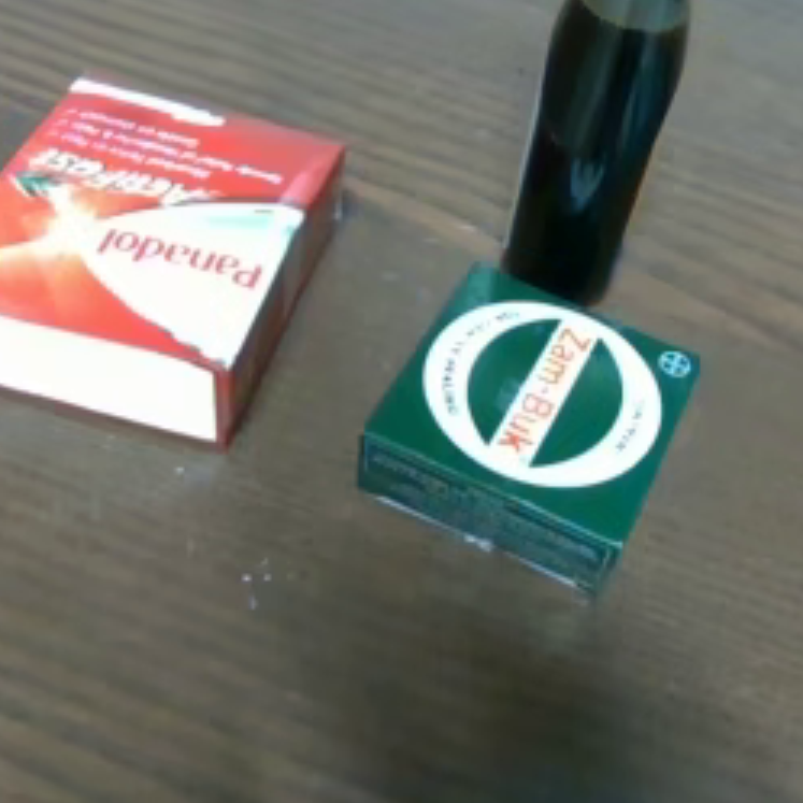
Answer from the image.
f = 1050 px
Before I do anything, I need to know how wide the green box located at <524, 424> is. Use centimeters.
I'd say 6.2 cm.

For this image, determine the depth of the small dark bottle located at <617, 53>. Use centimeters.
Roughly 23.7 cm.

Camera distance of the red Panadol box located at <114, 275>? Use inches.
It's about 9.2 in away.

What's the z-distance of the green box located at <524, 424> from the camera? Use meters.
It's 0.236 m away.

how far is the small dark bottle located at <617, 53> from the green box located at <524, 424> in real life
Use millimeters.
Roughly 87 mm in a straight line.

